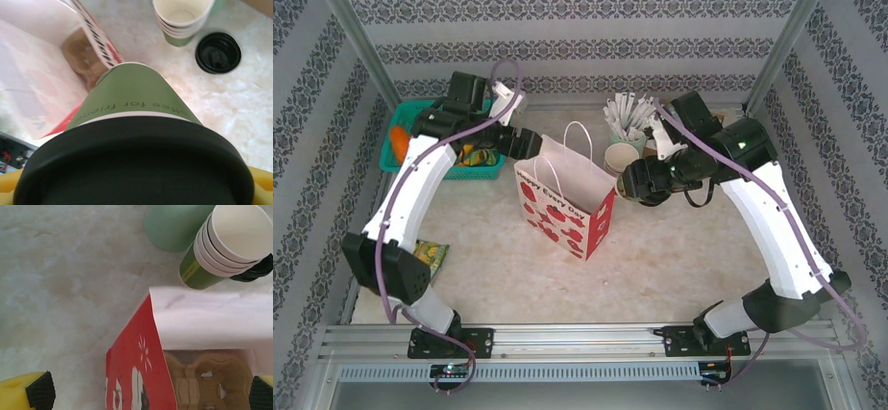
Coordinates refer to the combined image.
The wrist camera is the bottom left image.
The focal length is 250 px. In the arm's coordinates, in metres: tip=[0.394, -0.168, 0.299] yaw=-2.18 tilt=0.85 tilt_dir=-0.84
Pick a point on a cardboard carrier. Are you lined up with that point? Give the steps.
Cardboard carrier: at (208, 391)
Going straight down, the gripper lands at: (102, 388)
Gap right in the image ~ 0.159 m
Gap up in the image ~ -0.002 m
Image right, in the arm's axes = (cos(yaw), sin(yaw)) = (cos(-2.18), sin(-2.18)) = (-0.572, -0.820)
Image up, in the arm's axes = (-sin(yaw), cos(yaw)) = (0.820, -0.572)
Move = gap right * image right + gap up * image up = 0.159 * (-0.572, -0.820) + (-0.002) * (0.820, -0.572) = (-0.093, -0.129) m
New position = tip + move = (0.394, -0.168) + (-0.093, -0.129) = (0.301, -0.297) m
Distance to move = sqrt((-0.093)**2 + (-0.129)**2) = 0.159 m
Lined up (within 0.02 m)? 0.159 >= 0.02, so no
